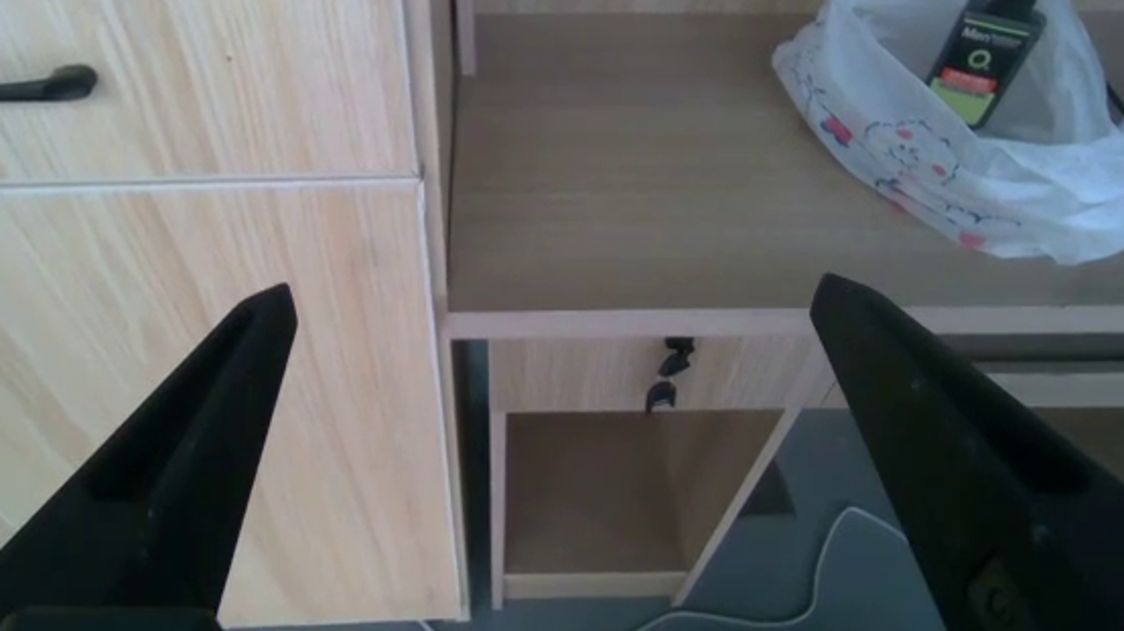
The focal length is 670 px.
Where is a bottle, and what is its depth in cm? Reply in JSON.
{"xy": [1001, 23], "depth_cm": 55.2}
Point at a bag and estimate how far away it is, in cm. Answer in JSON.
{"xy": [1023, 187], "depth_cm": 45.5}
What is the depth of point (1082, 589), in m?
0.069
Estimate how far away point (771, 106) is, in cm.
63.8
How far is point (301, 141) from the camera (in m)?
0.375
